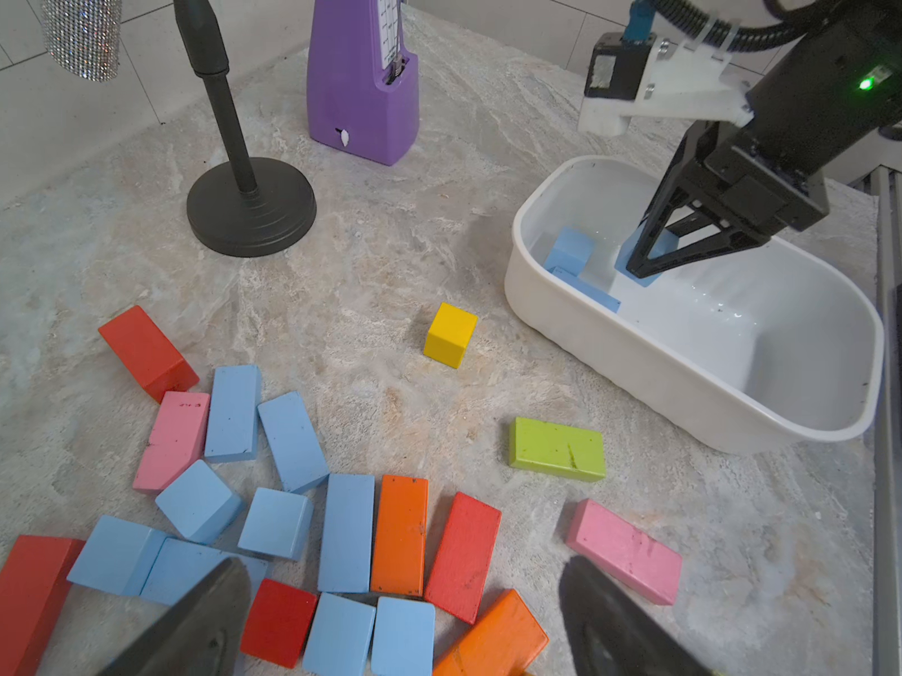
<question>How far left/right must the TCP travel to sit in line with the white tub at (701, 374)? Use cm.</question>
<answer>17 right</answer>
<question>Compute the distance along the gripper's forward axis from the finger tips to the white tub at (701, 374). Use cm. Just the number.</question>
<answer>13</answer>
